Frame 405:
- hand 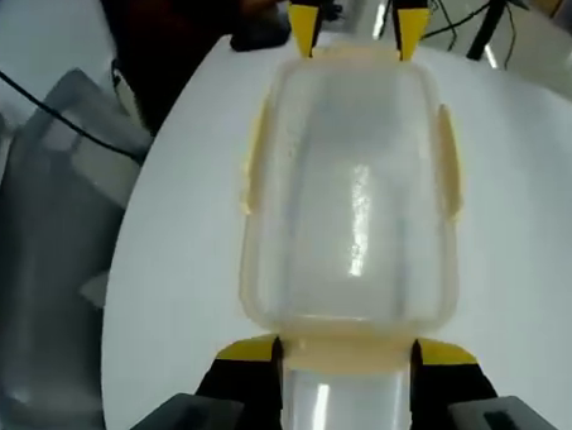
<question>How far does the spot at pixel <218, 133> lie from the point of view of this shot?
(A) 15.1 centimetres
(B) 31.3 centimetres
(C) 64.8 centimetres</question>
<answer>B</answer>
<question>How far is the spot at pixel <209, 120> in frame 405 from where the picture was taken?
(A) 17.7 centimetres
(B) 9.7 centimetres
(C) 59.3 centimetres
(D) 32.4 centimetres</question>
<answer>D</answer>
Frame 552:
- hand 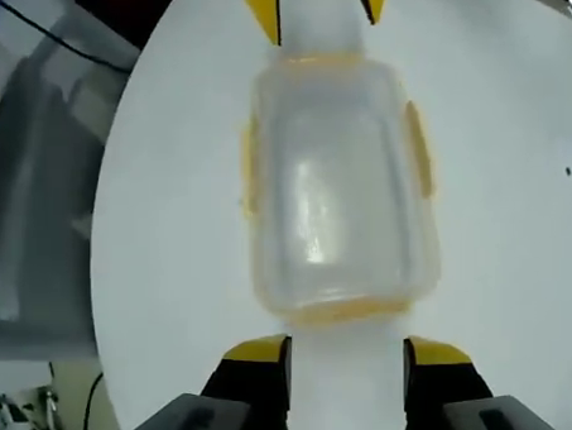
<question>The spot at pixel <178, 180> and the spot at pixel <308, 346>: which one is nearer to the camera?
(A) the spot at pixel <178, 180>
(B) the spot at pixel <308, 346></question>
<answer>B</answer>
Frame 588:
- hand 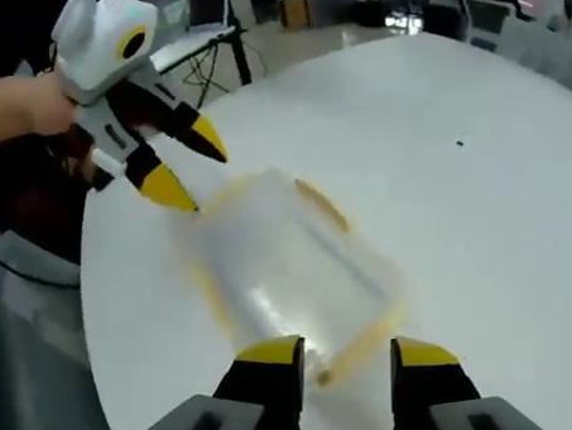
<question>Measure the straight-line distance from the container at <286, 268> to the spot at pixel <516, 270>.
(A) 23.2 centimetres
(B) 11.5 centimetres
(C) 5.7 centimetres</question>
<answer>A</answer>
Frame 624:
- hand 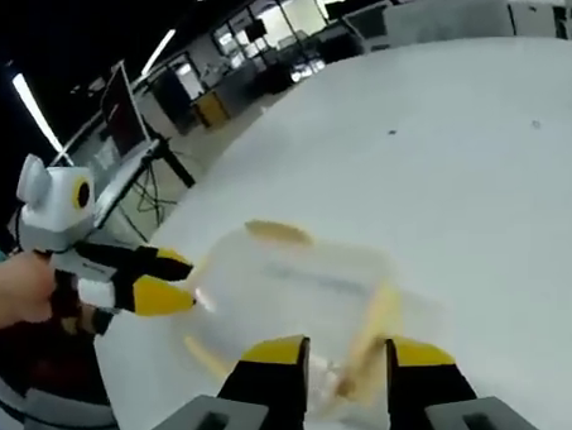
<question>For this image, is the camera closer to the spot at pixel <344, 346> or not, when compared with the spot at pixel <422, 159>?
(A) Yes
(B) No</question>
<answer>A</answer>
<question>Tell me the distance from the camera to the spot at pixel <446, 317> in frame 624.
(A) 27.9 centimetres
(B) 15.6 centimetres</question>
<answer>B</answer>
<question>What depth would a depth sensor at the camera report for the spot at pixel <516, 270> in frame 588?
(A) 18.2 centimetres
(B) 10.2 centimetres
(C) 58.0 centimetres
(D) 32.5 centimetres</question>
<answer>A</answer>
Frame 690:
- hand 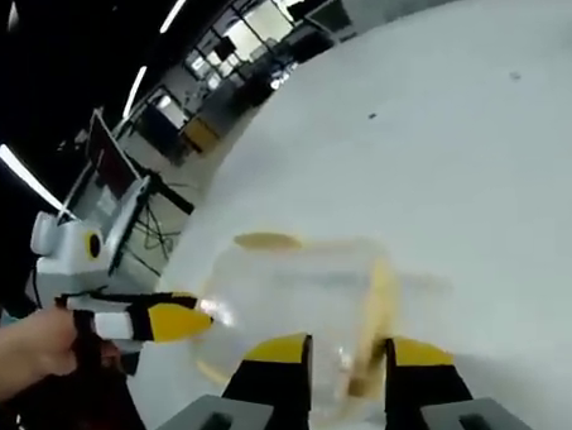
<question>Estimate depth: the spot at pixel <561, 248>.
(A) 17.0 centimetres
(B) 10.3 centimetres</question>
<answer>B</answer>
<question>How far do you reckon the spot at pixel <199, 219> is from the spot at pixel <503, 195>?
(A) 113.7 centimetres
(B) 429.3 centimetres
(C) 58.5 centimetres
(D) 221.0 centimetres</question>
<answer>C</answer>
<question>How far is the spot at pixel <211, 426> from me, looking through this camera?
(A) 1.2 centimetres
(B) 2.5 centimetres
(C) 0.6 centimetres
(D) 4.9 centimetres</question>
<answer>D</answer>
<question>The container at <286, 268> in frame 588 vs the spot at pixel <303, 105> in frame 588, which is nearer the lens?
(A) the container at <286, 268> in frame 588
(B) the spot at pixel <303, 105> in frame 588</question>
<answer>A</answer>
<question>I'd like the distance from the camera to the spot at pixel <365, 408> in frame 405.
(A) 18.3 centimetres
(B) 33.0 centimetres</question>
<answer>A</answer>
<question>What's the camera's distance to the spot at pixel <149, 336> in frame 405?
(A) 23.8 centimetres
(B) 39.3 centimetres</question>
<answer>A</answer>
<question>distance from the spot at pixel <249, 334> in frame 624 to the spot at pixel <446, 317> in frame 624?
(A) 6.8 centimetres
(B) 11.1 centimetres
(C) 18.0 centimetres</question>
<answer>C</answer>
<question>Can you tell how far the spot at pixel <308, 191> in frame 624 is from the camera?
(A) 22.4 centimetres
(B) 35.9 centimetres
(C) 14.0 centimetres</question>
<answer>B</answer>
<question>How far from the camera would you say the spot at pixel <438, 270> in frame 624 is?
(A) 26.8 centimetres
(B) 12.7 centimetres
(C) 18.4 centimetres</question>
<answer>C</answer>
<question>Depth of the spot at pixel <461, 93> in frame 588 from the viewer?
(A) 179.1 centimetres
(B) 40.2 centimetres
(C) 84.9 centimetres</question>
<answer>B</answer>
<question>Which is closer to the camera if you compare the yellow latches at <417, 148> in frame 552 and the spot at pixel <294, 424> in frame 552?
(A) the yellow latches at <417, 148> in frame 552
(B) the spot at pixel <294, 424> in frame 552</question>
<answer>B</answer>
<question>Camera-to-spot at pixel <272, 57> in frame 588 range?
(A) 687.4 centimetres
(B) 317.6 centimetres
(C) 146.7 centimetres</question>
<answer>B</answer>
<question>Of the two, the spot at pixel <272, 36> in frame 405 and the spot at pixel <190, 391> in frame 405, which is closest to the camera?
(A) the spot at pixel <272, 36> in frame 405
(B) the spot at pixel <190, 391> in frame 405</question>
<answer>B</answer>
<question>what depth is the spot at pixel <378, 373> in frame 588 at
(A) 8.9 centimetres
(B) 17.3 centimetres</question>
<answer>B</answer>
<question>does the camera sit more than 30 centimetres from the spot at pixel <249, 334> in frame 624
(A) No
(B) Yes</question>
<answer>A</answer>
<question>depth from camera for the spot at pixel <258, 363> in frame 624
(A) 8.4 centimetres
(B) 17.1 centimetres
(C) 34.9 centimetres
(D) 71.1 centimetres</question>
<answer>A</answer>
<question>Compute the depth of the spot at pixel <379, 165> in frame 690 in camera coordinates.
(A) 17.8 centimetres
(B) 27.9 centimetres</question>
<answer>B</answer>
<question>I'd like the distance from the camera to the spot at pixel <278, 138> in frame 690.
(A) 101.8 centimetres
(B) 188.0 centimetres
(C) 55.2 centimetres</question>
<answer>C</answer>
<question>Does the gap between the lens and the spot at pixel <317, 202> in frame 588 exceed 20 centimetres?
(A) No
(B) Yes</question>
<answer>B</answer>
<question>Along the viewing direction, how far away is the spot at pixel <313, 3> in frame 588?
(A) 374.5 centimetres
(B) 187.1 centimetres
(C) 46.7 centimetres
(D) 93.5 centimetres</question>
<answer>A</answer>
